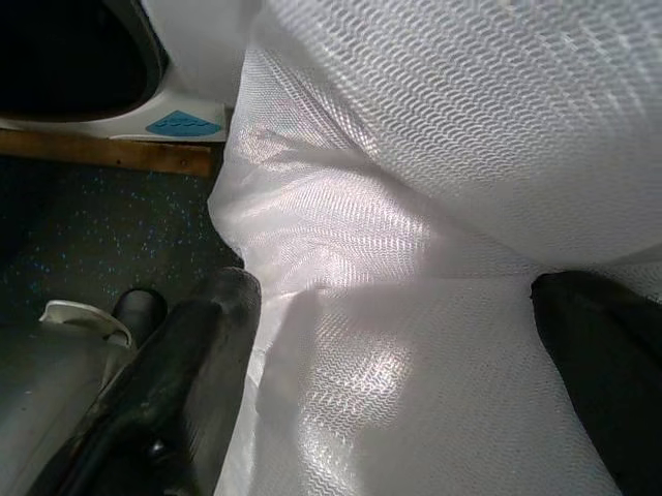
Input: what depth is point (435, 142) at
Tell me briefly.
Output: It's 7.0 cm away.
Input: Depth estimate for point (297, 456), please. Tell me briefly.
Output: About 10.0 cm.
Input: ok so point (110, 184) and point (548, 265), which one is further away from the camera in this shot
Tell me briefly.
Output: My answer is point (110, 184).
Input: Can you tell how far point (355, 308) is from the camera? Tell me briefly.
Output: It's about 12.0 cm away.
